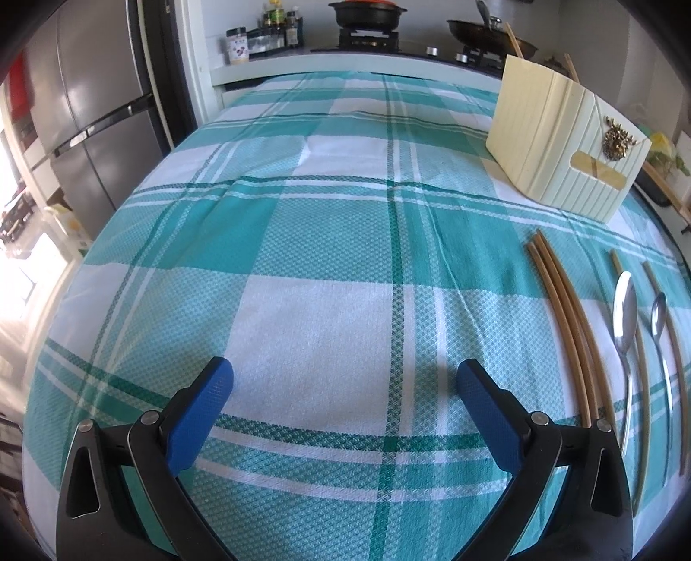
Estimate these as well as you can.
real distance the surface at (433, 152) to the woven checked tablecloth at (302, 241)	171 millimeters.
Euclidean distance the surface at (510, 128) to the surface at (198, 141)	354 millimeters.
the woven checked tablecloth at (302, 241) z-depth	154 millimeters.
measured depth of the surface at (510, 128)	191 millimeters.
